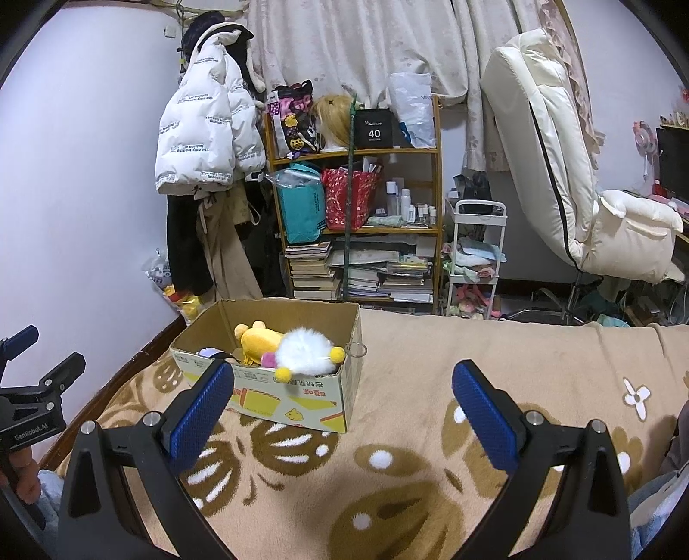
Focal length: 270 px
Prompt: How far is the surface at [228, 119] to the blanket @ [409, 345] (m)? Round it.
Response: 0.94 m

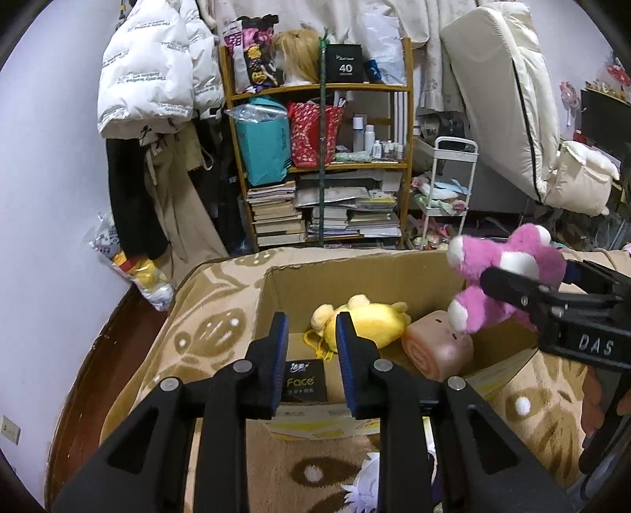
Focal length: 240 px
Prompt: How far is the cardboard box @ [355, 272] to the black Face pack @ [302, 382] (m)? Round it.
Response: 0.12 m

